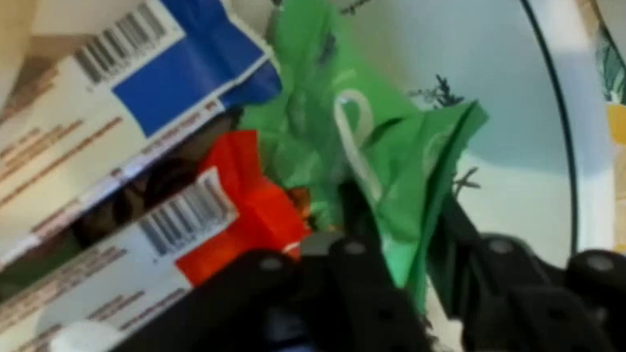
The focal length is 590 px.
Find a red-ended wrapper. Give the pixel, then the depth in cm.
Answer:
[207,224], 16.0 cm

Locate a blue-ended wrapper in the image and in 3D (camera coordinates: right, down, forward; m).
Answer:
(175,65), at (-0.037, -0.029, 0.155)

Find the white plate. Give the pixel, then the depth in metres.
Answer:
(590,186), 0.171 metres

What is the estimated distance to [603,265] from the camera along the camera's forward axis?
0.121 m

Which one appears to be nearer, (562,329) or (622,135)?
(562,329)

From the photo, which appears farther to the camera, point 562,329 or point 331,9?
point 331,9

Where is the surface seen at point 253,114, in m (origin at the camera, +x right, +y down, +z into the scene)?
(-0.017, -0.018, 0.166)

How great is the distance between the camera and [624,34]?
0.218 m

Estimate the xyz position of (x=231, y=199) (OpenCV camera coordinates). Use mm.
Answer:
(-22, 6, 160)

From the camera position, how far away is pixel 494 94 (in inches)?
6.86

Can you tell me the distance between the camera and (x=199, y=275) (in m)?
0.160

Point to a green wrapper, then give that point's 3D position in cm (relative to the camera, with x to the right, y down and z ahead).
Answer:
(320,72), at (0.2, -2.9, 16.4)

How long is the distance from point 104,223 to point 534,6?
131 millimetres

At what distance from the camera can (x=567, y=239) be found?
182mm

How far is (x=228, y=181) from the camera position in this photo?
15.9 centimetres

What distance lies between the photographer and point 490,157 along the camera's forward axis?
18.7 centimetres

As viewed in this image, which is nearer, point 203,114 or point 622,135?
point 203,114

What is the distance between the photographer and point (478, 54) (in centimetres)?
16.8

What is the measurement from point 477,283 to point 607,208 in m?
0.073

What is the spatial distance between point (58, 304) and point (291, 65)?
92mm

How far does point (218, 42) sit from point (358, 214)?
0.060 meters
